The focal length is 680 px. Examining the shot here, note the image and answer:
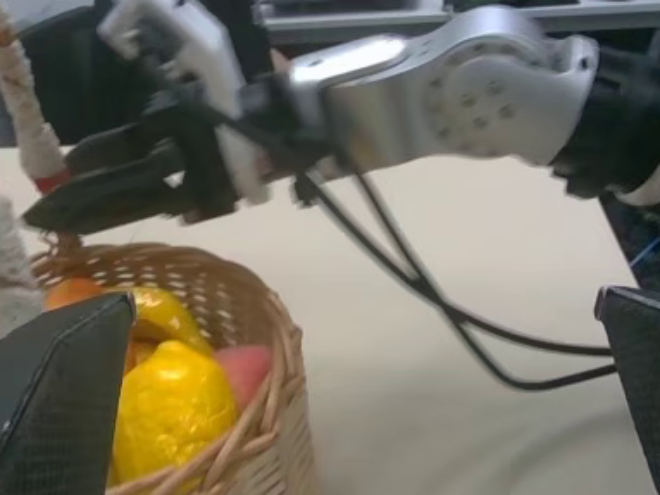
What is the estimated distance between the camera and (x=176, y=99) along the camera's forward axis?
0.284 meters

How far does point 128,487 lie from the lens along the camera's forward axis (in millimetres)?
204

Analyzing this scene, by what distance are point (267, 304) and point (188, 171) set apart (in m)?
0.068

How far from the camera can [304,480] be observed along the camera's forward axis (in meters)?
0.272

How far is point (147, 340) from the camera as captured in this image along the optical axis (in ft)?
1.091

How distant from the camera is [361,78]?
28.8 centimetres

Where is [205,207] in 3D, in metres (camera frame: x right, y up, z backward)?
(-0.056, 0.018, -0.306)

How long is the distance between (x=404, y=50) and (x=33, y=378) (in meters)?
0.251

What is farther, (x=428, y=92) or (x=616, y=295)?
(x=428, y=92)

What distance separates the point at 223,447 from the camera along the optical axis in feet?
0.728

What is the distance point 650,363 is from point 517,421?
11.05 inches

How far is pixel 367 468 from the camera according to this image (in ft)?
1.104

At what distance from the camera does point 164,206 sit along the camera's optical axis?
302 millimetres

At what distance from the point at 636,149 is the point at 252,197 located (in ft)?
0.543

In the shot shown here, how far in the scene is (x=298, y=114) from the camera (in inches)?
11.44

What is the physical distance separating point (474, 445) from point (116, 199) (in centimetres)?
21.3

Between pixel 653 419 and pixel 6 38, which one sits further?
pixel 6 38

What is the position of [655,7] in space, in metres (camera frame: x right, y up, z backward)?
(0.497, 0.367, -1.069)

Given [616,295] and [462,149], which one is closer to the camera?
[616,295]

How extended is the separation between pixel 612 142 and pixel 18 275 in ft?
0.784

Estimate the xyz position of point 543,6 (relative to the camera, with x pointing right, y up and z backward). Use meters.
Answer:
(0.337, 0.383, -1.102)
